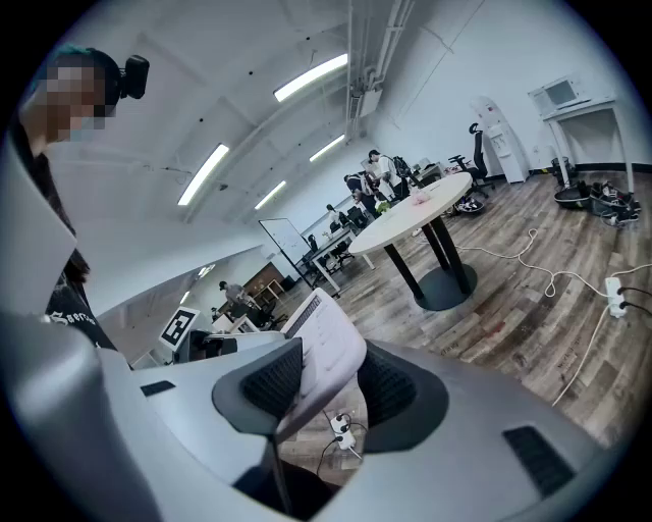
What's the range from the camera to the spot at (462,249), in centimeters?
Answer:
135.2 cm
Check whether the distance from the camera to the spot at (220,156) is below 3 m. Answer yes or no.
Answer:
yes
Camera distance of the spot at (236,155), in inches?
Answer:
106.1 in
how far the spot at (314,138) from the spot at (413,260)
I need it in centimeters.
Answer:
466.2 cm
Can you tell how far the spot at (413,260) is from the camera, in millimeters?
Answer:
1907 mm
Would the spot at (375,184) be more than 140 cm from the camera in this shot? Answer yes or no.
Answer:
yes
